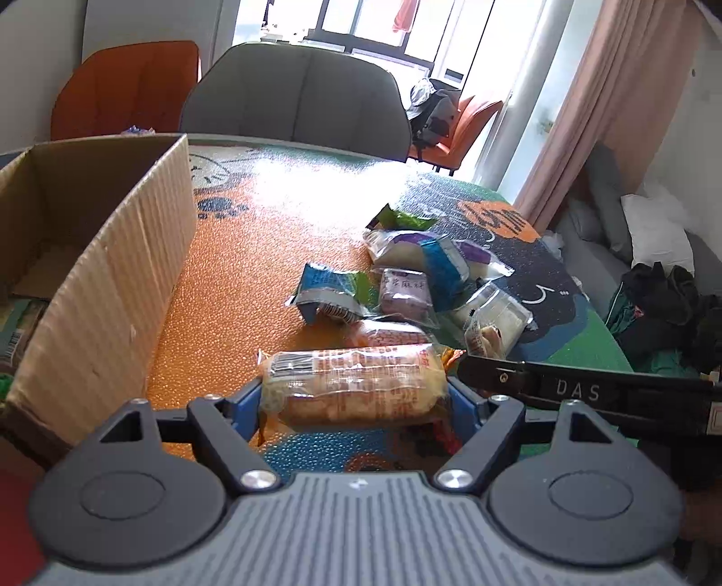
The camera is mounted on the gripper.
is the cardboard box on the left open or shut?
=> the cardboard box is open at the top.
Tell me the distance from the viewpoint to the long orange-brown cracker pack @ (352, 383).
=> about 12.5 cm
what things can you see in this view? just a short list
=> snack packs, box, table, chairs, curtain, cushions
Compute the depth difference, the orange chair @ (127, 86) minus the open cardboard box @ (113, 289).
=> about 47.7 cm
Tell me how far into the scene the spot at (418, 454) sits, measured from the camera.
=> about 17.8 cm
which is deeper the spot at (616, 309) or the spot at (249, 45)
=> the spot at (616, 309)
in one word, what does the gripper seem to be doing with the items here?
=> packing
